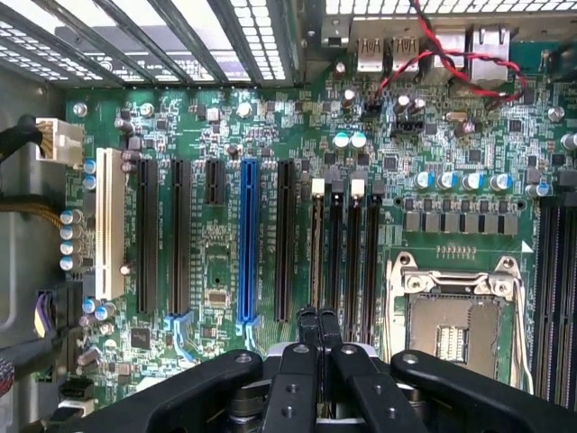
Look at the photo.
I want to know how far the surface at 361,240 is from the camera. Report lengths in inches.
The surface at 361,240 sits about 7.8in away.

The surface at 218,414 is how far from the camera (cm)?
Estimated at 9.6cm.

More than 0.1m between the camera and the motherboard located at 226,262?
Yes.

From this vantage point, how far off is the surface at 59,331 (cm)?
Roughly 19.4cm from the viewpoint.

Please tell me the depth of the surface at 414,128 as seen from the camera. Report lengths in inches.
7.4in from the camera.

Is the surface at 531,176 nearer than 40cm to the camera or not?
Yes.

